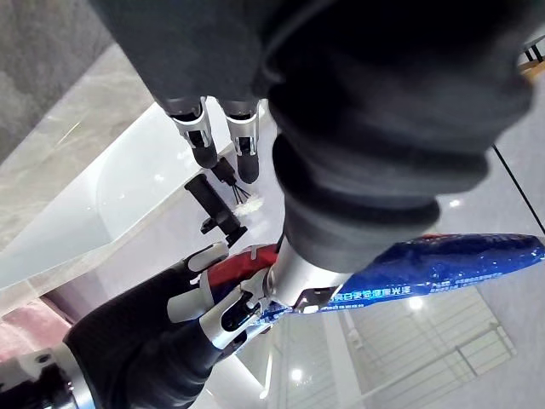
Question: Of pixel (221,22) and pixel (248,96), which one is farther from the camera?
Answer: pixel (248,96)

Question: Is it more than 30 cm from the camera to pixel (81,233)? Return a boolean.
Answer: true

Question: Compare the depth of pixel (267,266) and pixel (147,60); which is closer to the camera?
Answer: pixel (147,60)

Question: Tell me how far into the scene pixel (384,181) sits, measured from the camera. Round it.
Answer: 6 cm

